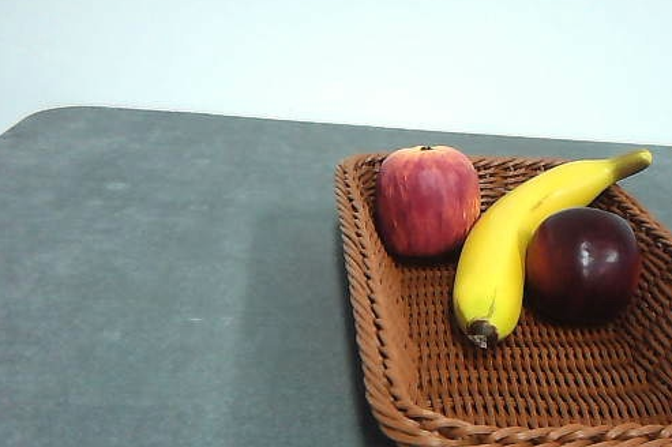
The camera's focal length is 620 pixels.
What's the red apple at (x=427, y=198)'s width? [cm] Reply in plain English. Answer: Side to side, the width of the red apple at (x=427, y=198) is about 6 centimeters.
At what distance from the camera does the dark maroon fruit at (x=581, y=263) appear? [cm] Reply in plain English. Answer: Looking through the camera, the dark maroon fruit at (x=581, y=263) is about 33 centimeters away.
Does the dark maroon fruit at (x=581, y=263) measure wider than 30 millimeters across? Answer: yes
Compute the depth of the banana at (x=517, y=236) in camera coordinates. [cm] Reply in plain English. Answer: The distance between the lens and the banana at (x=517, y=236) is 37 centimeters.
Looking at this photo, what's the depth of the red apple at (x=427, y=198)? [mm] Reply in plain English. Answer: From the lens, the red apple at (x=427, y=198) is about 375 millimeters away.
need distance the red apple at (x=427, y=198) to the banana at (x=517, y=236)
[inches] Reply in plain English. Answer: The real-world distance between the red apple at (x=427, y=198) and the banana at (x=517, y=236) is approximately 2 inches.
